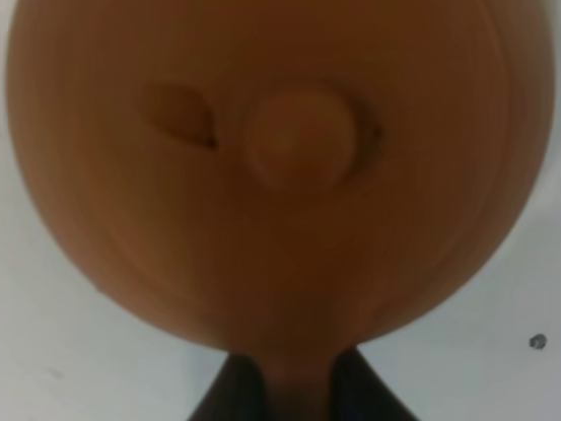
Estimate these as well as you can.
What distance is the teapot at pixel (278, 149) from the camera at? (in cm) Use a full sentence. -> Relative to the camera, the teapot at pixel (278, 149) sits at a depth of 13.6 cm.
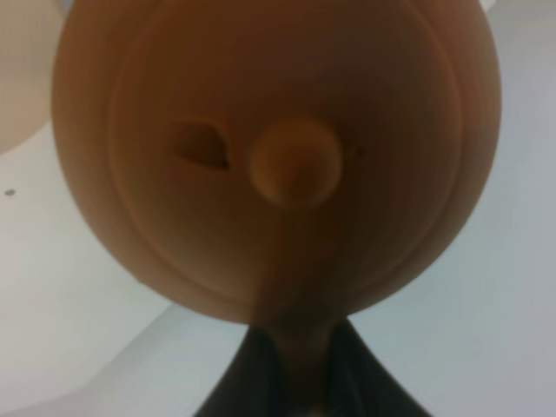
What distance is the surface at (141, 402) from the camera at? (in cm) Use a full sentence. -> Relative to the camera, the surface at (141, 402) sits at a depth of 37.4 cm.
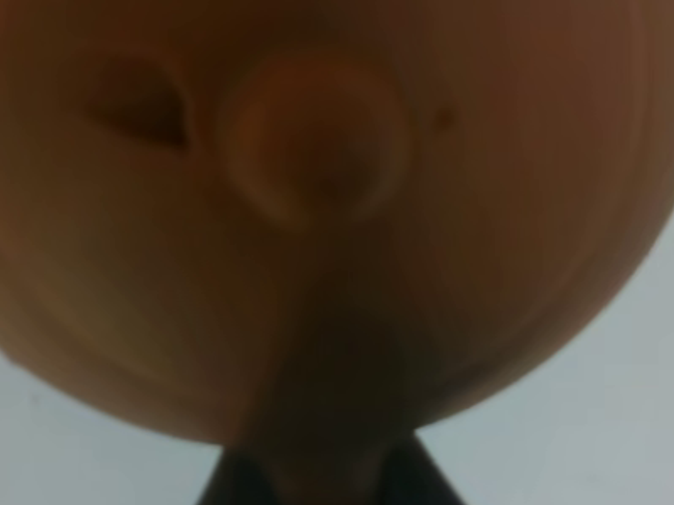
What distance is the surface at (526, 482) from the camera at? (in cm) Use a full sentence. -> Relative to the camera, the surface at (526, 482) sits at a depth of 41.3 cm.
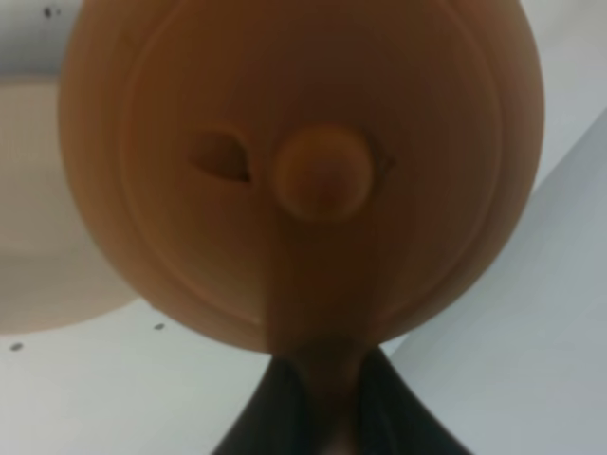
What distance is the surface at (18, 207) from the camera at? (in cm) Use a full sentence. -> Relative to the camera, the surface at (18, 207) sits at a depth of 17.9 cm.
